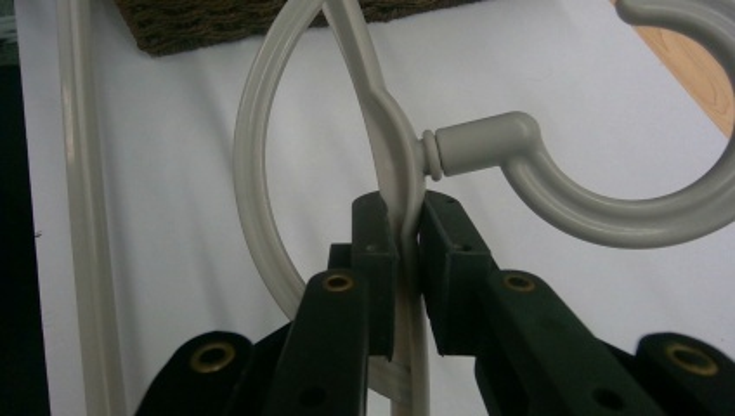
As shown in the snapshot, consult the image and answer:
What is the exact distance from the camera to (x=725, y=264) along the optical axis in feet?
0.87

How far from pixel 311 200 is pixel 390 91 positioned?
108 millimetres

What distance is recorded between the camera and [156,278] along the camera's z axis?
8.43 inches

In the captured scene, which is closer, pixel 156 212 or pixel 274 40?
pixel 274 40

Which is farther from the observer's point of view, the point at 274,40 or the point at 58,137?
the point at 58,137

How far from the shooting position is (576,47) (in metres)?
0.33

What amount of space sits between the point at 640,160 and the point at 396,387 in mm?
302

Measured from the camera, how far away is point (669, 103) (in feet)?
1.05

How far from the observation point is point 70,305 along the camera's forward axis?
7.97 inches

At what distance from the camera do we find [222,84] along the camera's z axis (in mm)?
269

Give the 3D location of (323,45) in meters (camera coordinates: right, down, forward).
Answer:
(-0.034, -0.126, 0.293)

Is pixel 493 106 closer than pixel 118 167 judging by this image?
No

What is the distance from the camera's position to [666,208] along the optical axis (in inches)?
3.23

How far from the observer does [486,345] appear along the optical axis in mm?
69

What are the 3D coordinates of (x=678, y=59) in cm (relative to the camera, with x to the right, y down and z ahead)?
(31.2, -14.8, 37.5)

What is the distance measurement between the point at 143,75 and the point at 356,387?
29.0cm

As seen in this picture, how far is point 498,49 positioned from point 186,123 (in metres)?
0.25

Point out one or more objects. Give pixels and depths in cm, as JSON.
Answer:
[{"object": "hook", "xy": [607, 208], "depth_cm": 8.3}]
